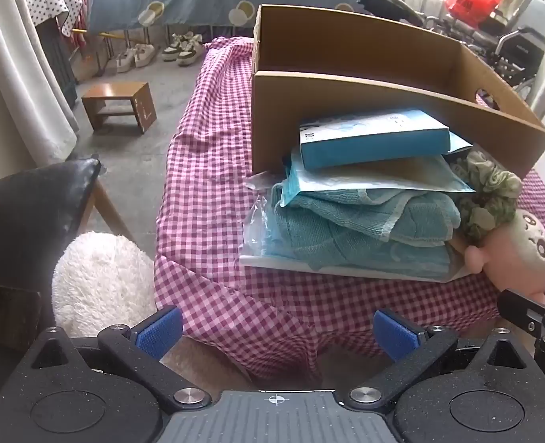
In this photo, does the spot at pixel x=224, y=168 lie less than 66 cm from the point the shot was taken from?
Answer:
yep
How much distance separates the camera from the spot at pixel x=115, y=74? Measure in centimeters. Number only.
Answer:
146.3
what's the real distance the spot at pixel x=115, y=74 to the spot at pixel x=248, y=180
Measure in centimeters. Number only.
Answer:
173.4
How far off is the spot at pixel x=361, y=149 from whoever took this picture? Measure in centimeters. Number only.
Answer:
19.2
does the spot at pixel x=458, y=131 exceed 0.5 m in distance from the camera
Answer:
nope
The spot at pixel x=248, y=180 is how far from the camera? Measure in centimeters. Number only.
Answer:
28.3
